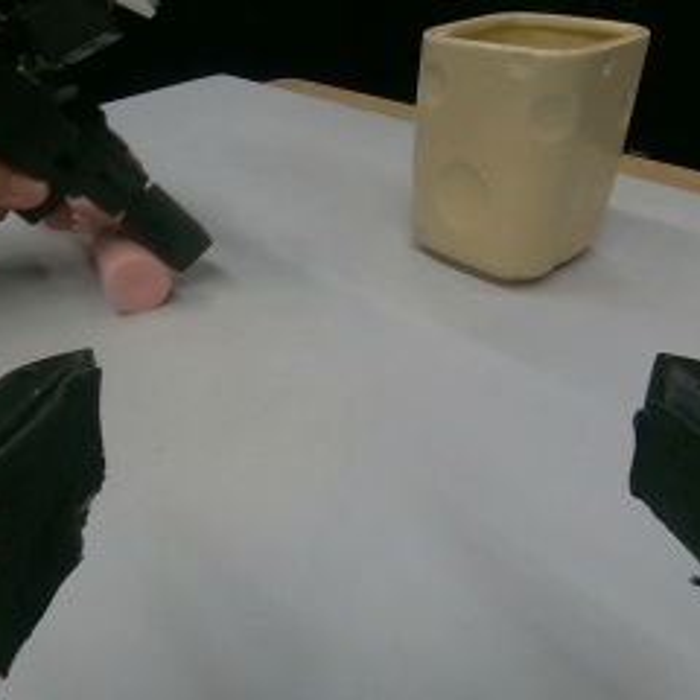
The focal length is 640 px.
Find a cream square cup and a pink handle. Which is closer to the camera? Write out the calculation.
Cream square cup: pixel (523, 138), depth ~ 26.9 cm
Pink handle: pixel (129, 278), depth ~ 30.2 cm
Compare the depths: 26.9 < 30.2
Closer: cream square cup
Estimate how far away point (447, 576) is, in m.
0.186
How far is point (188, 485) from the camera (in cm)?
21.9
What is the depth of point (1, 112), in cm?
25.4
